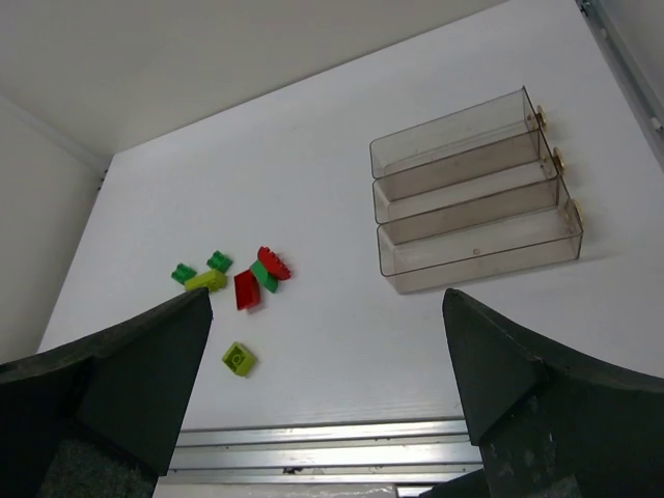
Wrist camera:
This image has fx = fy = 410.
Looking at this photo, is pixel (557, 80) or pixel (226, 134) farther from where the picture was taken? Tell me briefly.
Looks like pixel (226, 134).
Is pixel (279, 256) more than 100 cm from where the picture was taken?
No
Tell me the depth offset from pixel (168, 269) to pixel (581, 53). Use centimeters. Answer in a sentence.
That's about -15.5 cm.
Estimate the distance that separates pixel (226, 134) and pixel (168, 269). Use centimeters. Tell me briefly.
approx 32.9 cm
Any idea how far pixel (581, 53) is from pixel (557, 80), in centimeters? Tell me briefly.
Around 5.9 cm, point to point.
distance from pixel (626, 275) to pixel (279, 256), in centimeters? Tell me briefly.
Just about 47.0 cm.
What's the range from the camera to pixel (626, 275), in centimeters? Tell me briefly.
Looks like 44.4 cm.
